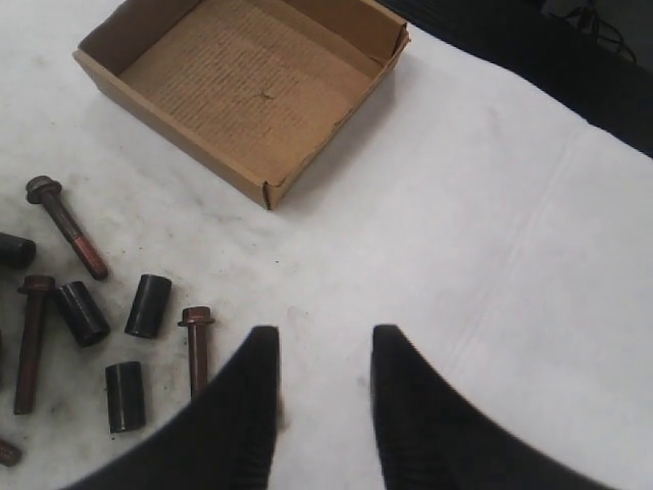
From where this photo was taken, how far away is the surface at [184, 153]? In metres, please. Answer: 0.338 metres, roughly.
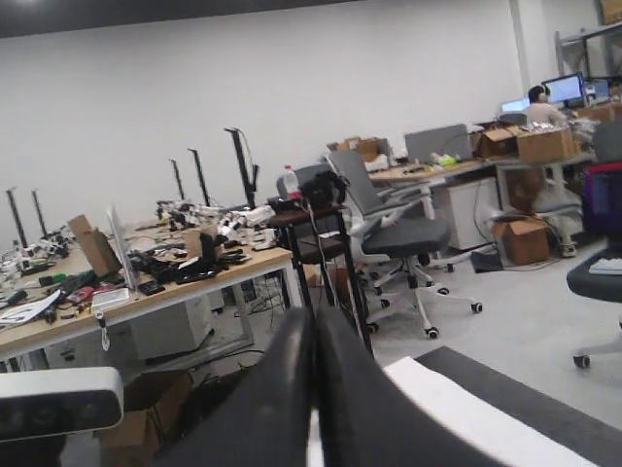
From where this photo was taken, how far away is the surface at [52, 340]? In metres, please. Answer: 1.590 metres, roughly.
